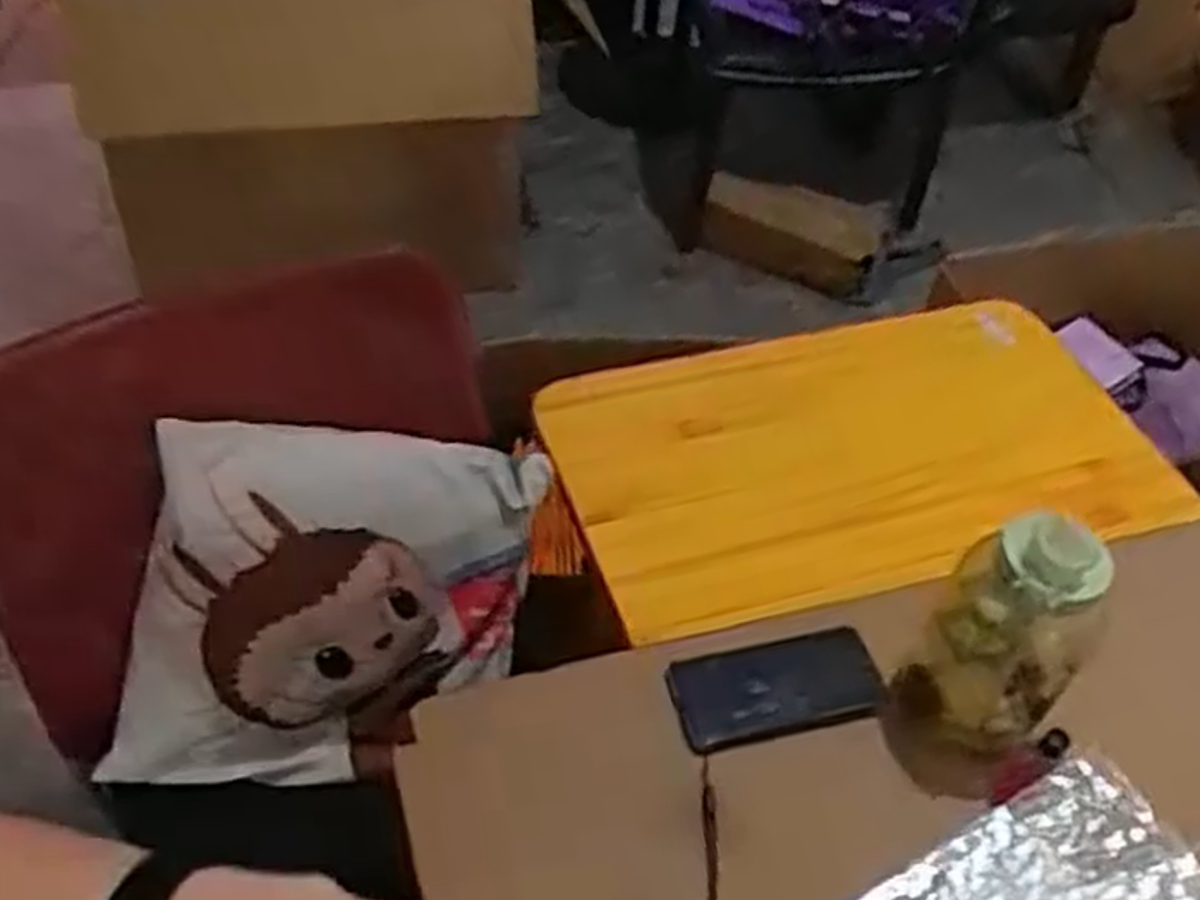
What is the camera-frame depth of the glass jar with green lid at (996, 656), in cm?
82.8
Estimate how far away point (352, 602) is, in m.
1.008
